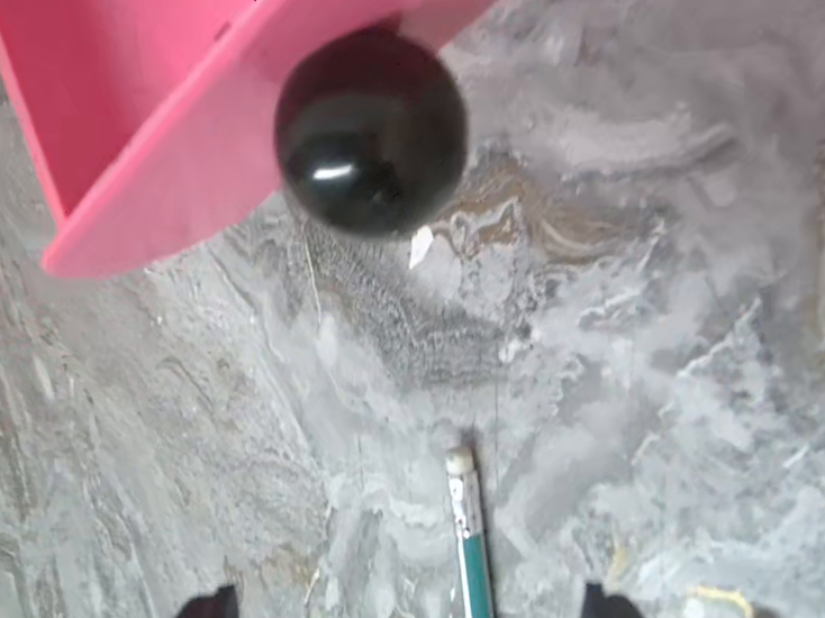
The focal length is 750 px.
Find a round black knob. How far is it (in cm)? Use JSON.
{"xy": [370, 105], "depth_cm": 10.6}
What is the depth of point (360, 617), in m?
0.234
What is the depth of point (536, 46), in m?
0.182
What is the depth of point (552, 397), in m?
0.181
